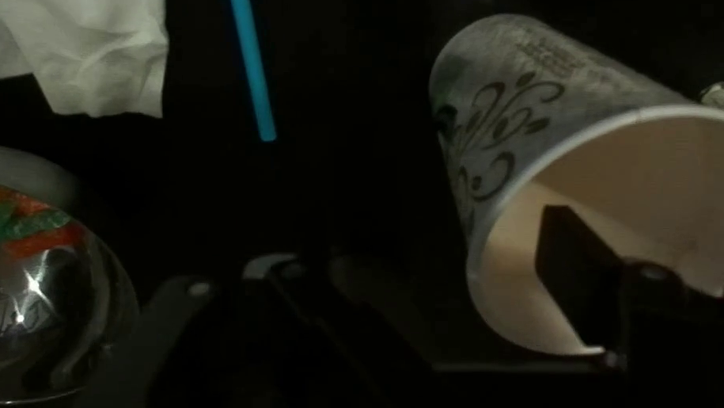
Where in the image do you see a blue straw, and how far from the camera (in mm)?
(242, 17), 224 mm

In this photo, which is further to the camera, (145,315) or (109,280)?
(109,280)

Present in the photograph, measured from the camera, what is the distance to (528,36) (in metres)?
0.21

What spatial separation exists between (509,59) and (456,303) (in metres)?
0.18

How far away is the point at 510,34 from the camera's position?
21.6 cm

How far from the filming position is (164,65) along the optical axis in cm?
22.1

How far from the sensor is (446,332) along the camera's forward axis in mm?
354

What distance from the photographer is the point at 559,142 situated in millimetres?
149

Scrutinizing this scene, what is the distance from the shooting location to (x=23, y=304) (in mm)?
247

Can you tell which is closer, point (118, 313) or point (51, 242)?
point (118, 313)

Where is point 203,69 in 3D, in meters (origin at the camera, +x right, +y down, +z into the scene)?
(-0.066, -0.056, 0.236)

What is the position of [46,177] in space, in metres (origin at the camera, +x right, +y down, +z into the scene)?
(-0.116, -0.010, 0.205)

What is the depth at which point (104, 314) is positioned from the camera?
0.798 ft

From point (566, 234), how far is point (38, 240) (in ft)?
0.75

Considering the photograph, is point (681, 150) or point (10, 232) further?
point (10, 232)

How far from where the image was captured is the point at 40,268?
25.7 centimetres

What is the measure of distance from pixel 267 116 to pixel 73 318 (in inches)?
4.78
